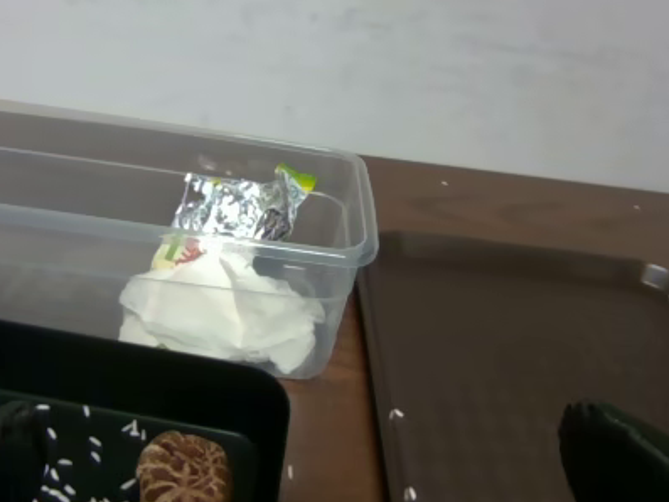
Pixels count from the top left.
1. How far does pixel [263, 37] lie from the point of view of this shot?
21.4 in
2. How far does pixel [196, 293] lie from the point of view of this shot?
11.0 in
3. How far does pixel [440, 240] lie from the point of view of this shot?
18.4 in
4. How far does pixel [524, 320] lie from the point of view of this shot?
16.2 in
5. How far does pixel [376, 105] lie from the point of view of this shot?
23.4 in
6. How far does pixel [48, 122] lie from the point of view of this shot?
14.0 in
